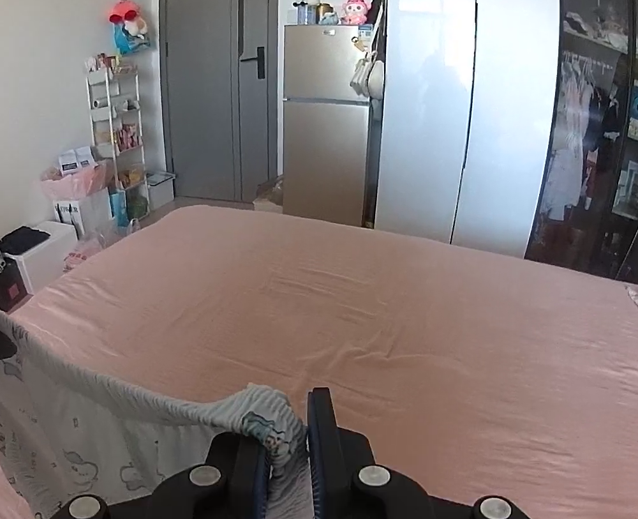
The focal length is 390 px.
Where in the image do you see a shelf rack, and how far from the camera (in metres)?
(117, 121), 2.074 metres

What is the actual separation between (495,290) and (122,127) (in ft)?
7.30

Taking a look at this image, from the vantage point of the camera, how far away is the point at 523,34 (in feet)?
4.46

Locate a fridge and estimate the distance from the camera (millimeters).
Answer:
[327, 121], 1868 millimeters

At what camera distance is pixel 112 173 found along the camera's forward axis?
6.786 ft

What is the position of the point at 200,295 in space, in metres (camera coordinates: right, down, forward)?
(-0.254, 0.075, 0.821)

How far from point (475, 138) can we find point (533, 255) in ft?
2.24

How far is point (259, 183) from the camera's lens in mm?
2589

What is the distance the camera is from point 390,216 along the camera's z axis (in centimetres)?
192.6

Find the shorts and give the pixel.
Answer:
(91,447)

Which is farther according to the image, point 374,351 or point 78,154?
point 78,154

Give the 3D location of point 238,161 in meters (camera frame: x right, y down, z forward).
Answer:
(-0.532, -0.665, 2.563)

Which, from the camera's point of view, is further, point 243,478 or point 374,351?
point 374,351

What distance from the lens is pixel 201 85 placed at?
2.40m

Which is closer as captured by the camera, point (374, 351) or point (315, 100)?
point (374, 351)

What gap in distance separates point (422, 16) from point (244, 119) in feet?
4.44

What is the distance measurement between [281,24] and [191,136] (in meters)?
1.00

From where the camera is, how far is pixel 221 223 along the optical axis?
1.17m

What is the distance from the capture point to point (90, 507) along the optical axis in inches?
2.35

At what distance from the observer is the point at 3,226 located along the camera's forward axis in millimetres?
1551
